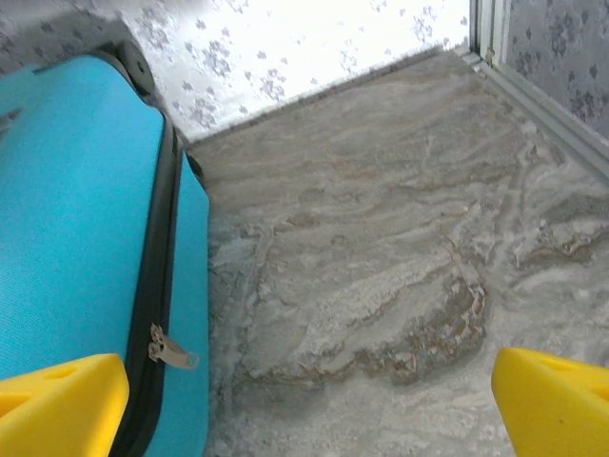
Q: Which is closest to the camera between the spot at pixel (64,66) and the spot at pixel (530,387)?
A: spot at pixel (530,387)
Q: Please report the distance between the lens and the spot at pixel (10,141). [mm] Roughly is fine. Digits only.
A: 236
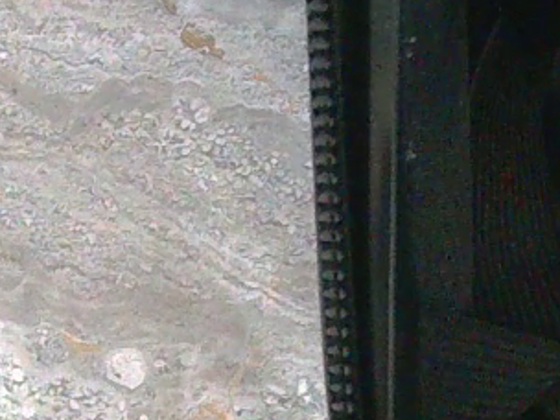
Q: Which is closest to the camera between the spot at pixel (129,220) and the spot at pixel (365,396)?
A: spot at pixel (365,396)
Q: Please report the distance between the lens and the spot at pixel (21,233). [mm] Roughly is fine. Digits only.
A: 191
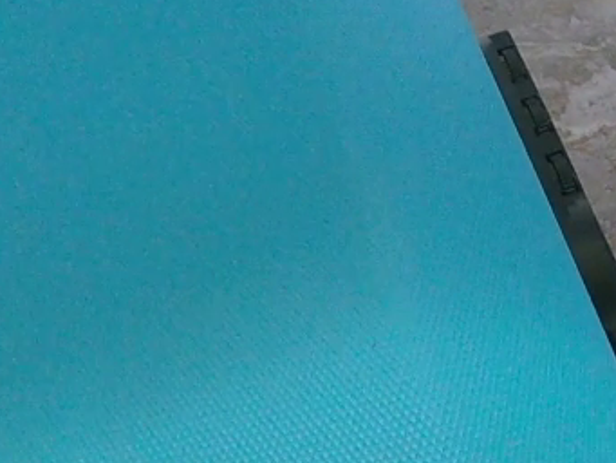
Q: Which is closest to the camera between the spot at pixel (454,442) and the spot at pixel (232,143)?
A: spot at pixel (454,442)
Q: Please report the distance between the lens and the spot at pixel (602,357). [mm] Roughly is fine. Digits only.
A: 98
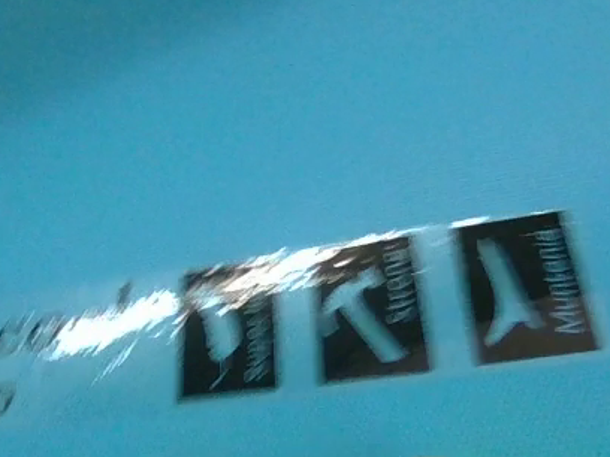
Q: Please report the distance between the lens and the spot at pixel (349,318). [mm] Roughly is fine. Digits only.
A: 117
